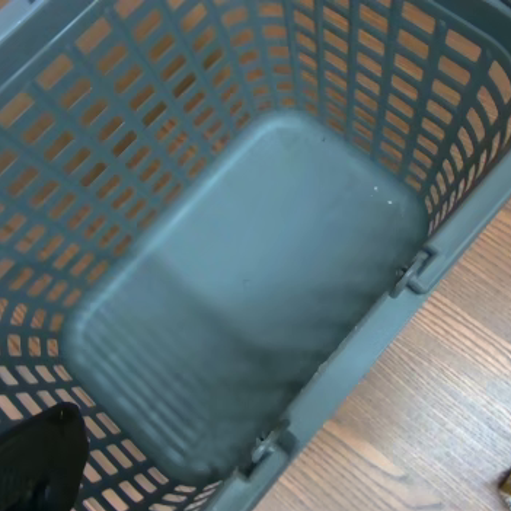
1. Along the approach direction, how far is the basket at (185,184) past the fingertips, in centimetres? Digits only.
41.4
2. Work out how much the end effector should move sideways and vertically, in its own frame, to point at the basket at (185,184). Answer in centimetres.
left 14.7 / down 7.2
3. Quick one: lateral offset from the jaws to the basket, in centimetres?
left 14.7
